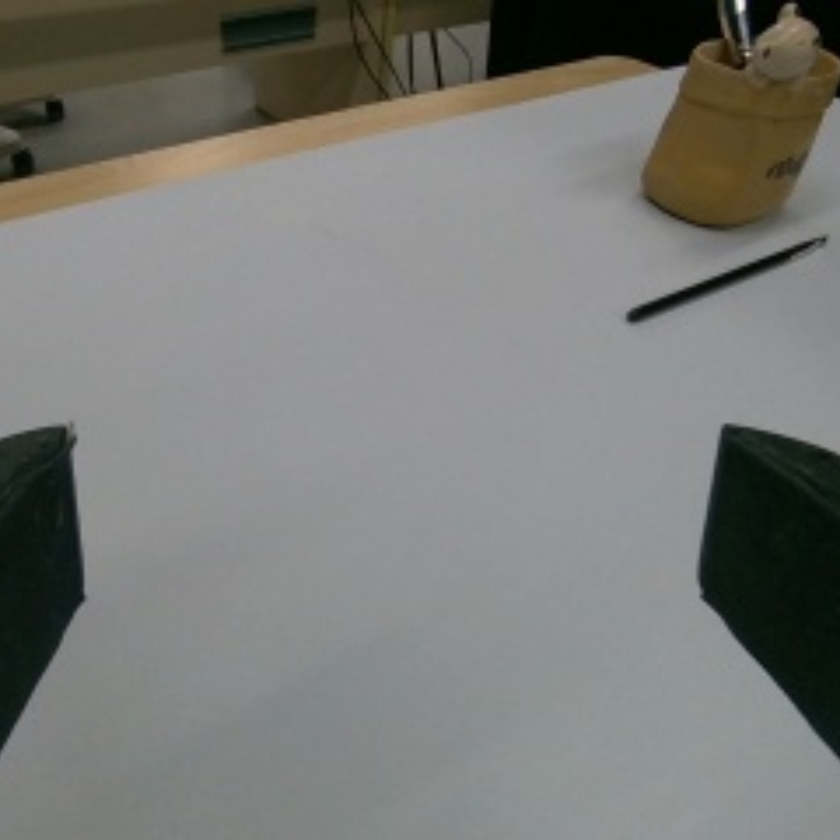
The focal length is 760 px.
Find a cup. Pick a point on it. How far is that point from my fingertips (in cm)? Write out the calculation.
Where the fingertips would meet: at (378, 468), depth ≈ 11.4 cm
Cup: at (736, 134), depth ≈ 38.1 cm
Forward = object depth - fingertip depth = 38.1 - 11.4 = 26.7 cm
Right of the fingertips ≈ 20.4 cm
Down from the fingertips ≈ -15.1 cm
Straight-line distance = √(forward² + right² + down²) = √(26.7² + 20.4² + (-15.1)²) = 36.8 cm
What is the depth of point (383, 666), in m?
0.21
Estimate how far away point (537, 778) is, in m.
0.19
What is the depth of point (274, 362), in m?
0.32
